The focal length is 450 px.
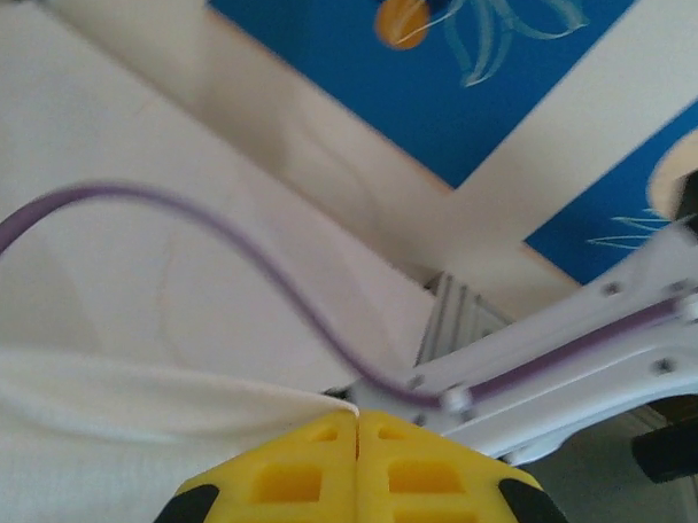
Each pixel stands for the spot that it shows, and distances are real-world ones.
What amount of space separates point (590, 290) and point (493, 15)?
42.0 centimetres

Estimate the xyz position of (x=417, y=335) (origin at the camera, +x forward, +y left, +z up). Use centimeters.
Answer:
(61.4, -9.3, -10.1)

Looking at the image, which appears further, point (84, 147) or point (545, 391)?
point (84, 147)

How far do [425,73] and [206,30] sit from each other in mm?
302

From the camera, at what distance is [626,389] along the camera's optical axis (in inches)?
6.81

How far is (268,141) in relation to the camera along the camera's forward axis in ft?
2.222

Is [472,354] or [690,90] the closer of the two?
[472,354]

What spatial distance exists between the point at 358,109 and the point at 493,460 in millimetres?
587

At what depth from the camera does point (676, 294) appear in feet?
0.557

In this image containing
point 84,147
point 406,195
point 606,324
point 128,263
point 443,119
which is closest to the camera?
point 606,324

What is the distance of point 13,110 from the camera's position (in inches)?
19.54

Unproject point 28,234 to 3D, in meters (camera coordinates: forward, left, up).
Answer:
(0.426, 0.304, 0.026)

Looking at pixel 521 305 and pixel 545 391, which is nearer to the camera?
pixel 545 391

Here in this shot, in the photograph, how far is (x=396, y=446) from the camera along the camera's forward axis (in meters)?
0.074

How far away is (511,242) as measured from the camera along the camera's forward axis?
2.150 ft

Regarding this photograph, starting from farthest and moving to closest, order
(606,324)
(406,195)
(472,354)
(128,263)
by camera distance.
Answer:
(406,195)
(128,263)
(472,354)
(606,324)

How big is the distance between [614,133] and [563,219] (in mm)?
128

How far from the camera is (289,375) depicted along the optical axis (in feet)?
1.573

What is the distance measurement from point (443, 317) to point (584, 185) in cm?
25.8

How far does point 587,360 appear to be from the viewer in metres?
0.179

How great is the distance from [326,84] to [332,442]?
58.8cm

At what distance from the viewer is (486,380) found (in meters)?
0.195

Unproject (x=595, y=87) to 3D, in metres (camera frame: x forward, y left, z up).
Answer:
(0.503, -0.277, 0.196)
